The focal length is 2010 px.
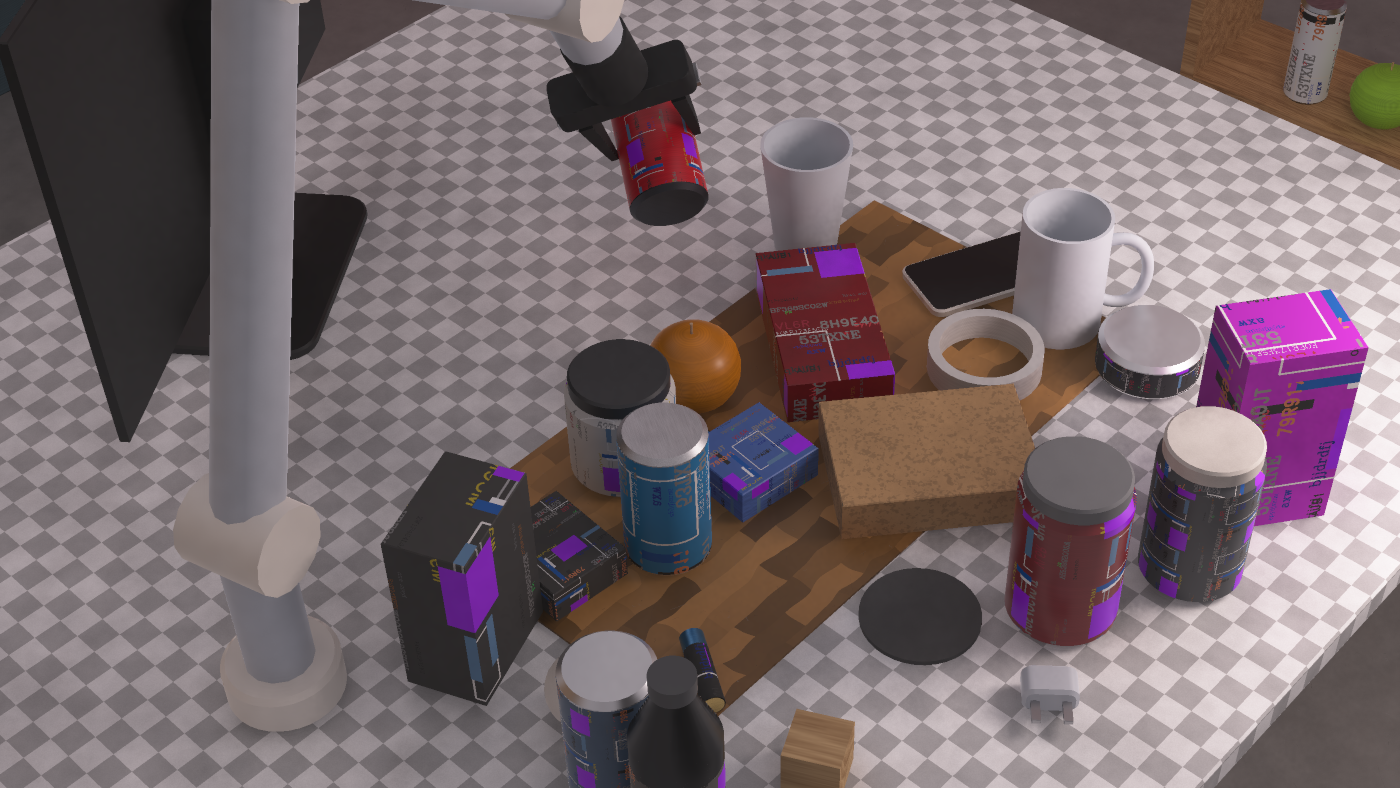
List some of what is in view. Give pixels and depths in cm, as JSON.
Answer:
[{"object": "box", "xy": [821, 328], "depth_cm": 163.3}, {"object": "can", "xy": [601, 705], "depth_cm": 125.9}]

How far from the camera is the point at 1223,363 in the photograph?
4.746ft

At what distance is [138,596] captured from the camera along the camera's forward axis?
149.8 centimetres

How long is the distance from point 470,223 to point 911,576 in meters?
0.57

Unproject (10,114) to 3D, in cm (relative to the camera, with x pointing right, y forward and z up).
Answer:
(-103.7, 302.2, 42.0)

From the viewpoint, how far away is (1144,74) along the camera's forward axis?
1963 mm

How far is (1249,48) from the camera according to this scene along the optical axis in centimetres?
254.8

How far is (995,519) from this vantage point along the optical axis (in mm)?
1520

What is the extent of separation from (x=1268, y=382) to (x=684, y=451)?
0.41 m

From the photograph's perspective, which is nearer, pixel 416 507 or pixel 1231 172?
pixel 416 507

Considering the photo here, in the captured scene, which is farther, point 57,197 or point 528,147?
point 528,147

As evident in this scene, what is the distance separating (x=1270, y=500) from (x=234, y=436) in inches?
29.90

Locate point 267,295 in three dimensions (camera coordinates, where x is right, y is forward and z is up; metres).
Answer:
(-0.262, 1.218, 0.060)

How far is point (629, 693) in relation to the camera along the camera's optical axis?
1.26 m

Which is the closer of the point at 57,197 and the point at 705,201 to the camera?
the point at 57,197

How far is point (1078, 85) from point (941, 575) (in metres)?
0.67

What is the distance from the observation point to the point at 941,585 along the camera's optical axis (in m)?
1.48

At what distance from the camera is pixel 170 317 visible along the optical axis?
1.58 metres
